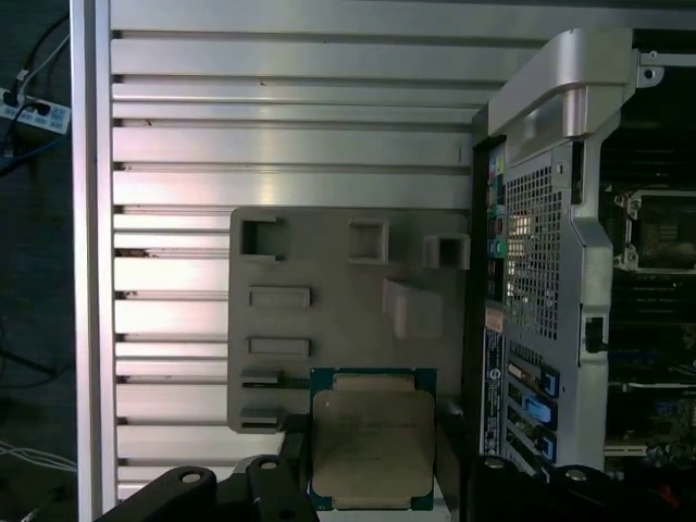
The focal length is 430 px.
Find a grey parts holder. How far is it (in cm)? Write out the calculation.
Pixel: (337, 287)
Endpoints: (228, 319), (462, 323)
Apparent size = √((462 - 228)² + (323 - 319)²) = 234 px
Actual size ≈ 21.5 cm
Depth = focal length · actual size / apparent size = 430 · 21.5 / 234 = 39.5 cm
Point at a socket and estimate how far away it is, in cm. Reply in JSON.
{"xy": [57, 122], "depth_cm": 113.3}
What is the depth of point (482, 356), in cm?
39.0
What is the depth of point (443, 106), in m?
0.395
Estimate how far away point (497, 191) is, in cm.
36.2
